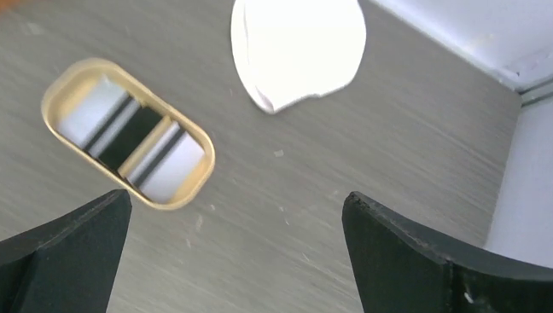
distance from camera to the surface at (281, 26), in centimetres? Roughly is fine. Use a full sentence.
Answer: Relative to the camera, the surface at (281, 26) sits at a depth of 51 centimetres.
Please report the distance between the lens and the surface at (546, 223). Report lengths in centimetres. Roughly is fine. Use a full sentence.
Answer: The surface at (546, 223) lies at roughly 52 centimetres from the camera.
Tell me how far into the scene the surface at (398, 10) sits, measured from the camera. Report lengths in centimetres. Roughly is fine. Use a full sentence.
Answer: The estimated depth of the surface at (398, 10) from the camera is 60 centimetres.
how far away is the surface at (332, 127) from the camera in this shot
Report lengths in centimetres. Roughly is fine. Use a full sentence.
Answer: The estimated depth of the surface at (332, 127) from the camera is 52 centimetres.
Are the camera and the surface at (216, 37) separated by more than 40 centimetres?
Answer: yep
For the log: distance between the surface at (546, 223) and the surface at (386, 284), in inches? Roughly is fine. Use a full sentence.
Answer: A straight line from the surface at (546, 223) to the surface at (386, 284) would be 21 inches long.
